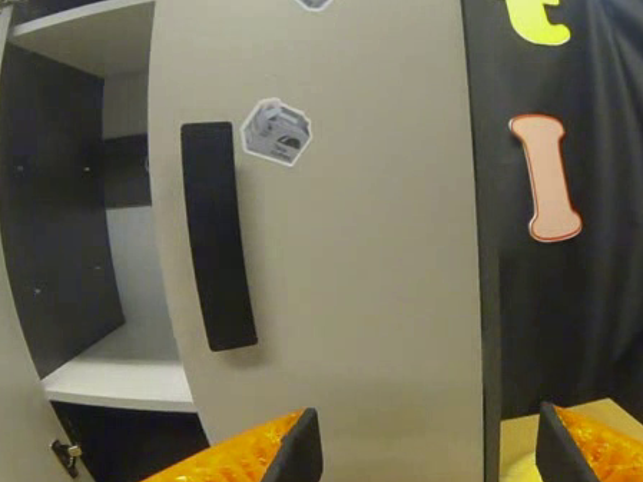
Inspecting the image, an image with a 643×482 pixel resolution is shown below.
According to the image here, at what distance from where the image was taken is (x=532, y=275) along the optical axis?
2.789ft

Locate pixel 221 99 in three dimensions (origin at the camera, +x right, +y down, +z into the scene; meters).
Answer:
(-0.073, -0.107, 0.294)

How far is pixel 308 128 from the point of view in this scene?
30.9 centimetres

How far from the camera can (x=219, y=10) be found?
0.930ft

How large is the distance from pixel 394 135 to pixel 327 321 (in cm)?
16.3

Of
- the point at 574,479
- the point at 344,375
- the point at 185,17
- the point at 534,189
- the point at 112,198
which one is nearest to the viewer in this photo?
the point at 574,479

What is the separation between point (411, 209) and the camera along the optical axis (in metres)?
0.333

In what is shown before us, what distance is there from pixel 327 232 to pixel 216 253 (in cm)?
8.2

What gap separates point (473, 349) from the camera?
0.360 meters

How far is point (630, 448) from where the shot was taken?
0.301 ft

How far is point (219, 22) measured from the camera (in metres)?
0.285

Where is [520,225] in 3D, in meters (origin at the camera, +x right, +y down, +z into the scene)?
(0.394, -0.034, 0.841)

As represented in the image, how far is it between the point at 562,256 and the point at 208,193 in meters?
0.827

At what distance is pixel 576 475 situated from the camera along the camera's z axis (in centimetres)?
9.1

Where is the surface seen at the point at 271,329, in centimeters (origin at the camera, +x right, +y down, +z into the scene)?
(-3.8, 7.3, 32.8)

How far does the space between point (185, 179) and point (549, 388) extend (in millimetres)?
943

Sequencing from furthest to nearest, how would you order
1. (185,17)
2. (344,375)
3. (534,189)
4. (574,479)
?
(534,189) → (344,375) → (185,17) → (574,479)

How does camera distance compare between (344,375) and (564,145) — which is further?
(564,145)

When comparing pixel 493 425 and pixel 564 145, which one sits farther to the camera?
pixel 564 145

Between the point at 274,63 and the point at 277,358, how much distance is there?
0.241 m

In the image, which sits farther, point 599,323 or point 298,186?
point 599,323

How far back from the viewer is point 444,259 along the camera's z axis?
1.127 ft

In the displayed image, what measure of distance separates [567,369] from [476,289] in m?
0.747
